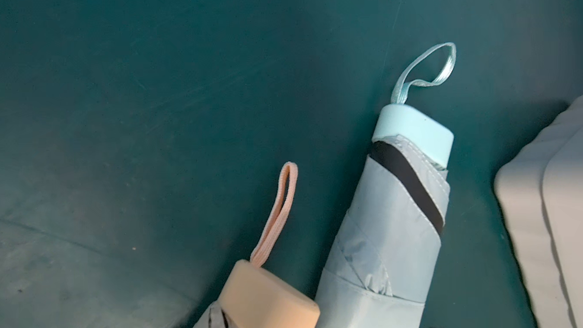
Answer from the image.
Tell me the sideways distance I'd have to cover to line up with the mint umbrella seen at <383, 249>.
41 mm right

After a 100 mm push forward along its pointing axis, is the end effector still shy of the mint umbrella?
no

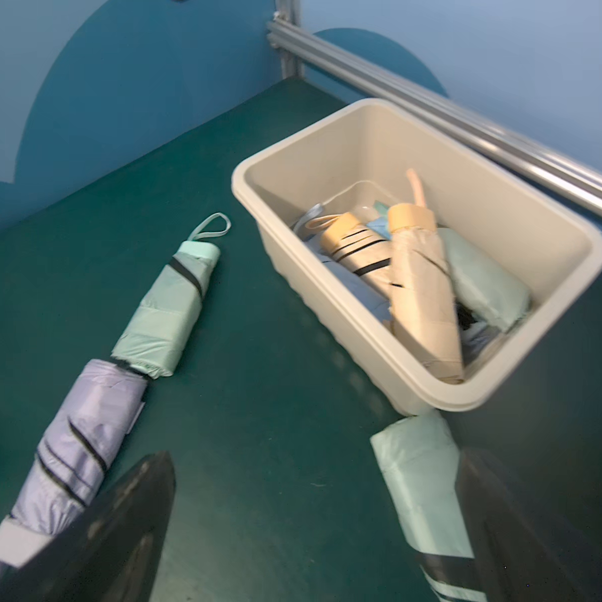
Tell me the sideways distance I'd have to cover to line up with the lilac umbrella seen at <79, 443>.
215 mm left

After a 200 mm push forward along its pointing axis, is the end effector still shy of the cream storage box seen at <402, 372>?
no

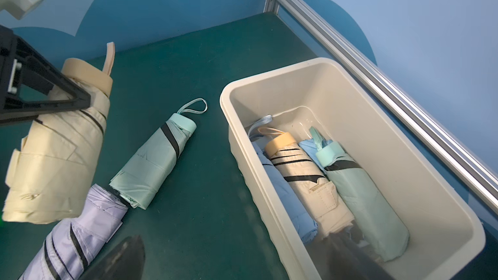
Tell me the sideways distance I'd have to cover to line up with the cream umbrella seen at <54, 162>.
162 mm left

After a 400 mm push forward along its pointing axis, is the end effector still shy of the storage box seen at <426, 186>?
no

